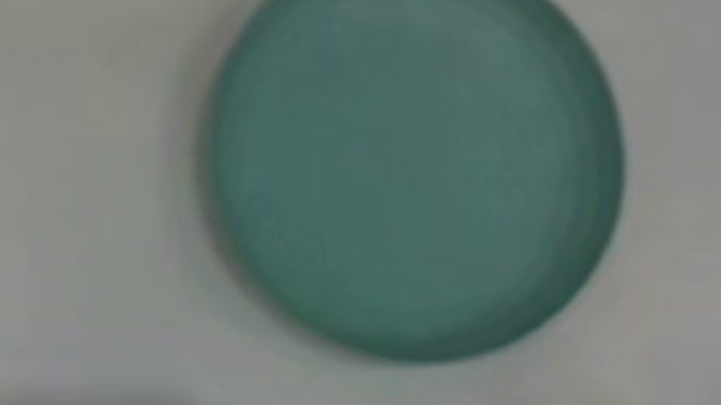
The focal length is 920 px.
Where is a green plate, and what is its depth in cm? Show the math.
Position in the image: (415, 158)
Endpoints: (207, 156), (622, 156)
Size in pixels = 622 - 207 = 415 px
Real size ≈ 20.7 cm
Depth = focal length × real size / size in pixels = 920 × 20.7 / 415 = 45.9 cm
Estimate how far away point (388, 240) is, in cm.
44.3
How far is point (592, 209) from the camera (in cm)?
45.6
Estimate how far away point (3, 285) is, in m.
0.42
